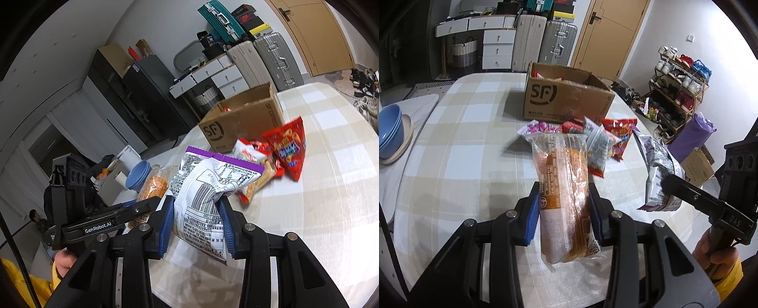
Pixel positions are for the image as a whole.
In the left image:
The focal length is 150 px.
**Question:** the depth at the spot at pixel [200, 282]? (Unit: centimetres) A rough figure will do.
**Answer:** 20

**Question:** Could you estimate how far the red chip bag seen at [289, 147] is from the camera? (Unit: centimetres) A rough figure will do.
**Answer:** 21

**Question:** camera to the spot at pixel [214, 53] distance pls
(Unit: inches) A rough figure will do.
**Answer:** 56

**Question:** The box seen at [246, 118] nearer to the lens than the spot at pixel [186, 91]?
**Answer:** yes

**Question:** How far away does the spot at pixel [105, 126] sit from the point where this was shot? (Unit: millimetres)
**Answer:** 3239

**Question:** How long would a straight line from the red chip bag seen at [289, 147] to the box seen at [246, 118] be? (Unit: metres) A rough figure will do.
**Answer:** 0.13

